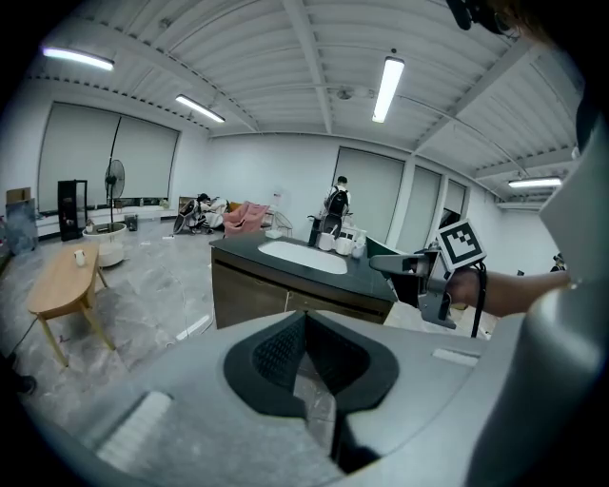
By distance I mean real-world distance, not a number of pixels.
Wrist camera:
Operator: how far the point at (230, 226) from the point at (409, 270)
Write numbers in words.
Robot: two hundred fifty-eight centimetres
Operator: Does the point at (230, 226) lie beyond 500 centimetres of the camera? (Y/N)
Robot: N
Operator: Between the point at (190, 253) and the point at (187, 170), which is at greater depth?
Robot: the point at (187, 170)
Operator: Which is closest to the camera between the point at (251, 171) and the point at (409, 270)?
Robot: the point at (409, 270)
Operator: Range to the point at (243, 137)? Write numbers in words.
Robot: three hundred thirty-two centimetres
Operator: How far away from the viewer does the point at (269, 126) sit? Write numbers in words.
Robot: two hundred ninety-six centimetres
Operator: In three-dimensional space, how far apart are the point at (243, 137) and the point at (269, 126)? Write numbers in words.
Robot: ninety-three centimetres
